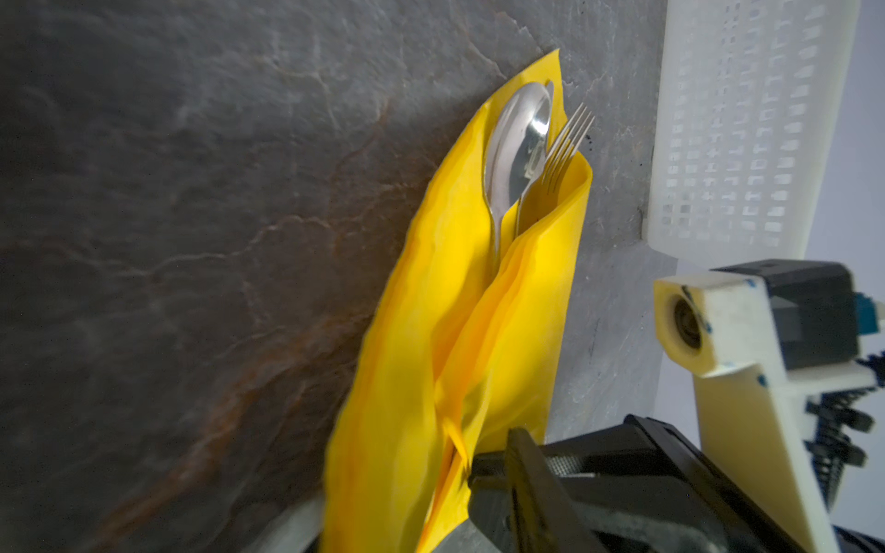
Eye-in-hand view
Would someone who claims the white perforated basket at (754, 66) lies left of the image centre be mistaken?
yes

If the white perforated basket at (754, 66) were pushed to the right in the image, would it end up nearer the photo's centre?
no

